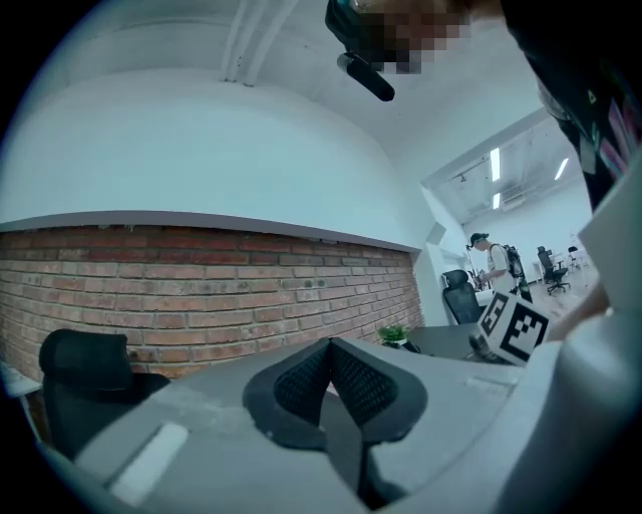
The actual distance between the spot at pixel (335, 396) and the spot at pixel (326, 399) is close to 3.4cm.
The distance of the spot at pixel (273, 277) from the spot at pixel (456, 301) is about 144.9cm.
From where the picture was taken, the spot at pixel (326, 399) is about 42.3cm away.
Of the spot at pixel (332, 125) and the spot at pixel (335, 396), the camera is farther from the spot at pixel (332, 125).
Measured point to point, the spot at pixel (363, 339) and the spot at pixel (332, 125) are 172.3cm apart.
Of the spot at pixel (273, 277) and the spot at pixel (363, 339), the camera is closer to the spot at pixel (273, 277).
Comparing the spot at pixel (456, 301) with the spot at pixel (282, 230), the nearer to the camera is the spot at pixel (282, 230).
